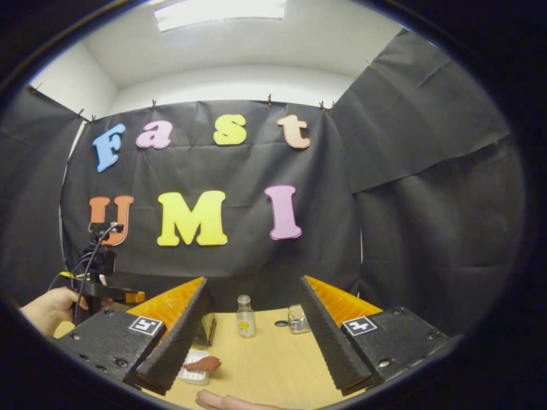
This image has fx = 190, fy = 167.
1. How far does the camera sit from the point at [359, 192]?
93.9 centimeters
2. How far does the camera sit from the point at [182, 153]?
88.5 centimeters
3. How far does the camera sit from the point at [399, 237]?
66.4 centimeters
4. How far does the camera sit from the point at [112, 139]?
74.0 centimeters
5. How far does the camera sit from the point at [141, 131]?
81.6 centimeters
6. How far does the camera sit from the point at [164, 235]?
77.9 centimeters
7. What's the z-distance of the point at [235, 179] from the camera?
92.3 centimeters
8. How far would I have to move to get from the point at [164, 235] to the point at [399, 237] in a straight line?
110.6 centimeters
